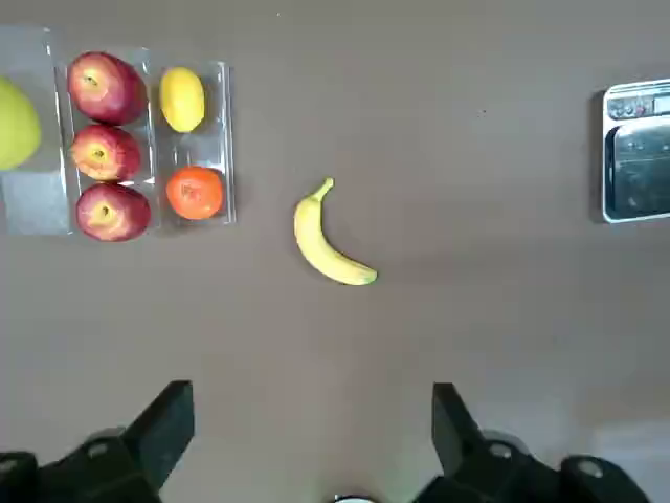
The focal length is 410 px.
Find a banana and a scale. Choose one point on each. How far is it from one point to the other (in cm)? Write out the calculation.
Banana: at (319, 254), depth ≈ 62.5 cm
Scale: at (635, 109), depth ≈ 59.9 cm
Offset across the image ≈ 51.8 cm
Depth offset = 62.5 − 59.9 = 2.6 cm
Distance = √(offset across the image² + depth offset²) = √(51.8² + 2.6²) = 51.9 cm
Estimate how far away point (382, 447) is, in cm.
71.1
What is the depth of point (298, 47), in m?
0.592
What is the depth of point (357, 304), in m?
0.665
